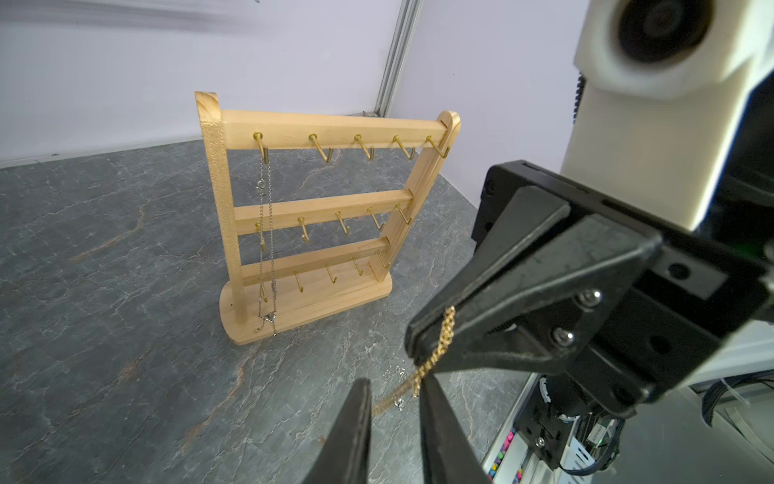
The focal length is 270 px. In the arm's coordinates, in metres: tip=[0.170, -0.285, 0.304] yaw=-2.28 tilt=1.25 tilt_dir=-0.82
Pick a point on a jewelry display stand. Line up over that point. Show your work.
Jewelry display stand: pixel (326, 126)
Where the gripper would land: (390, 392)
Offset right in the image ≈ -0.051 m
Offset up in the image ≈ 0.183 m
Image right, in the arm's axes = (cos(yaw), sin(yaw)) = (cos(-2.28), sin(-2.28)) = (-0.651, -0.759)
Image up, in the arm's axes = (-sin(yaw), cos(yaw)) = (0.759, -0.651)
Move = offset right × image right + offset up × image up = -0.051 × (-0.651, -0.759) + 0.183 × (0.759, -0.651) = (0.172, -0.080) m
New position = tip + move = (0.170, -0.285) + (0.172, -0.080) = (0.342, -0.365) m
Distance to move = √(0.172² + (-0.080)²) = 0.190 m
Lined up to begin with (within 0.02 m)? 0.190 ≥ 0.02, so no
